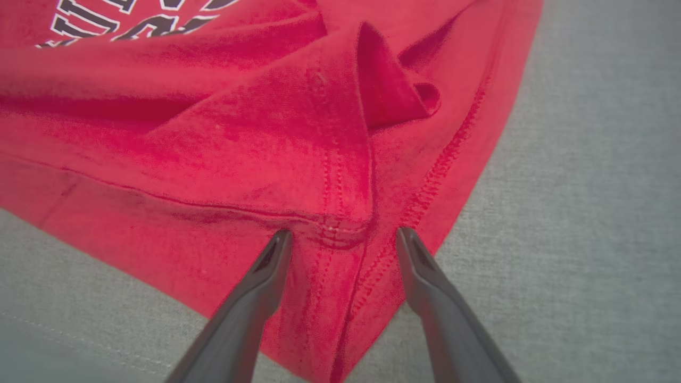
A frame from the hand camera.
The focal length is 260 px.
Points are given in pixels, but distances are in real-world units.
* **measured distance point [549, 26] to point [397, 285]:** 13.4 cm.
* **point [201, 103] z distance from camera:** 11.5 cm.
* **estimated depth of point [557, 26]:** 11.3 cm.
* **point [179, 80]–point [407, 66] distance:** 10.5 cm.
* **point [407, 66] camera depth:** 11.8 cm.
